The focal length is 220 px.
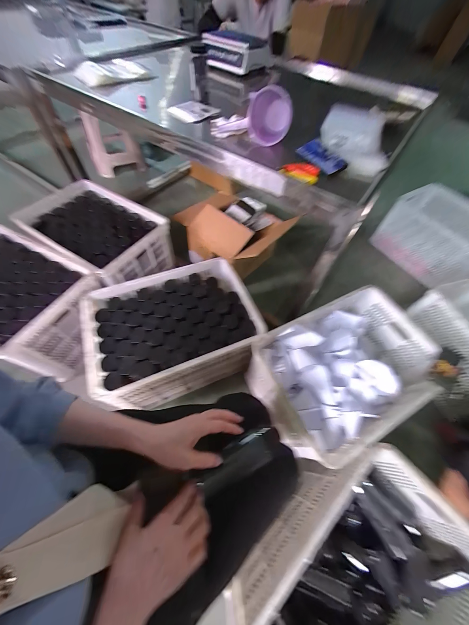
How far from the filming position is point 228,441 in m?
0.42

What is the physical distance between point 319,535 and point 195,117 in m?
1.28

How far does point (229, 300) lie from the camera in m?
0.91

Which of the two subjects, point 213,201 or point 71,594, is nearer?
point 71,594

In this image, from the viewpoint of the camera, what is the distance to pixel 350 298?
2.951ft

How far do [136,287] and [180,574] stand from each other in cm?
84.4

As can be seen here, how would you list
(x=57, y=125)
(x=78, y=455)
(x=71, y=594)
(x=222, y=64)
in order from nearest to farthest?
(x=71, y=594)
(x=78, y=455)
(x=222, y=64)
(x=57, y=125)

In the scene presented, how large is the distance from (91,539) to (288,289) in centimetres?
116.0

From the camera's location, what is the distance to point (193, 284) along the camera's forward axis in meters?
0.96

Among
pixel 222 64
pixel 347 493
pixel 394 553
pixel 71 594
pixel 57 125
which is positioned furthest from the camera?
pixel 57 125

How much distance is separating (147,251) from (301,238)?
981 millimetres

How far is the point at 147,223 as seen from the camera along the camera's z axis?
112.0 centimetres

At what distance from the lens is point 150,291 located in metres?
0.92

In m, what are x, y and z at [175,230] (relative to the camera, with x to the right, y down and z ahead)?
(-0.339, -0.476, 1.271)

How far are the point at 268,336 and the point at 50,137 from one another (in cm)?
170.9

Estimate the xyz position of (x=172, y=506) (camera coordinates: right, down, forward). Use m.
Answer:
(-0.096, 0.299, 0.339)

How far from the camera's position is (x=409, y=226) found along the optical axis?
57.97 inches

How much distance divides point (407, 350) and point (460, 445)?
328mm

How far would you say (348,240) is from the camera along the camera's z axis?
164.8cm

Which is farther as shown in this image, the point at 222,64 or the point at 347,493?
the point at 222,64

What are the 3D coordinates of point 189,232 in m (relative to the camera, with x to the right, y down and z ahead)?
(-0.242, -0.428, 1.178)

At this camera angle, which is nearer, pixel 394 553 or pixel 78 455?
pixel 78 455

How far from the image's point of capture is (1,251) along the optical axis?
3.203 ft
